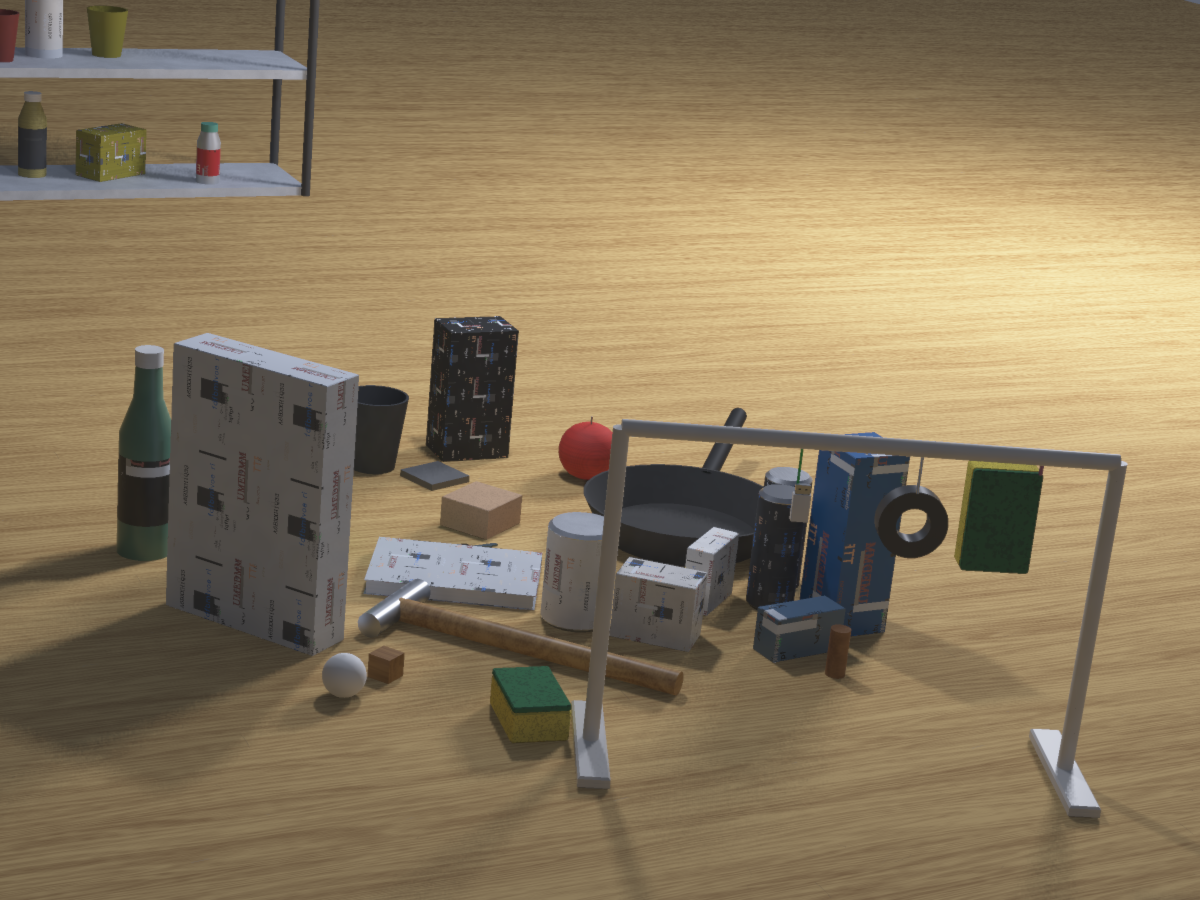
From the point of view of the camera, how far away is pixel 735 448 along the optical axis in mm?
2976

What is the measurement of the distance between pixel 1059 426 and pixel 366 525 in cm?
110.3

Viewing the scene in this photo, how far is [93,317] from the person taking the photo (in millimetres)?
3266

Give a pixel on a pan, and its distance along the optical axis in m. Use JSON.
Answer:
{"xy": [681, 504], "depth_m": 2.747}

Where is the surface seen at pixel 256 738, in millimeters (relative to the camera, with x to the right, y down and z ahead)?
(-317, 266, 2078)

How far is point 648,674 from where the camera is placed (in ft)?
7.351

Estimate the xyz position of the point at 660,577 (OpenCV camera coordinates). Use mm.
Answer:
(63, 133, 2343)

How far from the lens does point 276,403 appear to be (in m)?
2.197

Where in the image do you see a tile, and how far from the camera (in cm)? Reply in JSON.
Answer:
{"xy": [434, 475], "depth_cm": 275.1}

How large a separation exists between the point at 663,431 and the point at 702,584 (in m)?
0.382

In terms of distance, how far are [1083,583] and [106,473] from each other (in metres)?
1.160

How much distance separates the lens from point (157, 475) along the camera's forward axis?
2415 millimetres

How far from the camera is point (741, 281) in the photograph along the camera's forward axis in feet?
12.447

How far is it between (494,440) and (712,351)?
0.639 meters

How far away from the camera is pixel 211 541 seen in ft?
7.495

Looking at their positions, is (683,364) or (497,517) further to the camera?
(683,364)

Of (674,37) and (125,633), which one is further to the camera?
(674,37)

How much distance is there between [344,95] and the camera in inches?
197.02

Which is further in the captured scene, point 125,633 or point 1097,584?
point 125,633
